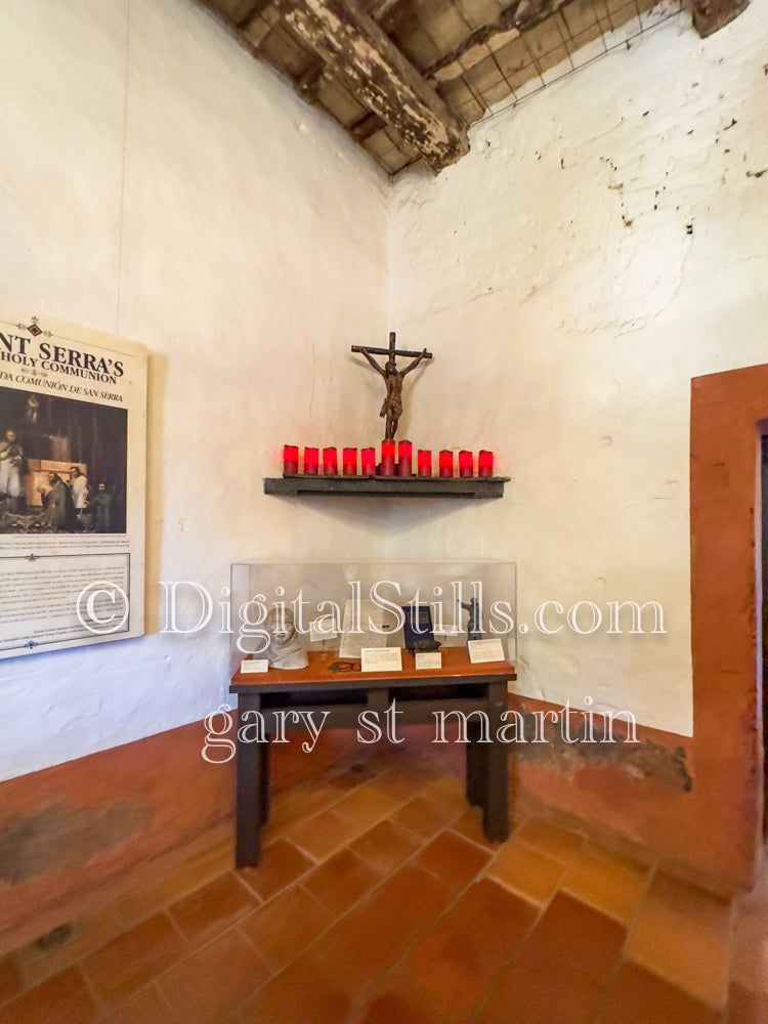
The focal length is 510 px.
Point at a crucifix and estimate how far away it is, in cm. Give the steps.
Location: (392, 379)
Edge pixels: (391, 331), (393, 436)
Apparent size = √((393 − 391)² + (436 − 331)²) = 105 px
True size ≈ 52.7 cm
Depth = focal length × true size ÷ apparent size = 510 × 52.7 ÷ 105 = 256.0 cm
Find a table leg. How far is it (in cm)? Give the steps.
Location: (250, 791)
Edge pixels: (250, 696), (250, 866)
Apparent size = 866 − 696 = 170 px
True size ≈ 64.1 cm
Depth = focal length × true size ÷ apparent size = 510 × 64.1 ÷ 170 = 192.3 cm
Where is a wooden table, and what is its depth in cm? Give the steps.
Location: (371, 698)
Edge pixels: (238, 735), (506, 709)
Apparent size = √((506 − 238)² + (735 − 709)²) = 269 px
True size ≈ 106.6 cm
Depth = focal length × true size ÷ apparent size = 510 × 106.6 ÷ 269 = 202.1 cm
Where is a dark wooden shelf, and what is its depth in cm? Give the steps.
Location: (385, 485)
Edge pixels: (264, 485), (502, 487)
Apparent size = √((502 − 264)² + (487 − 485)²) = 238 px
True size ≈ 109.4 cm
Depth = focal length × true size ÷ apparent size = 510 × 109.4 ÷ 238 = 234.4 cm
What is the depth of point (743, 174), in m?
1.905
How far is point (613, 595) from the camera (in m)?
2.107
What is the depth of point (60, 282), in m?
1.735
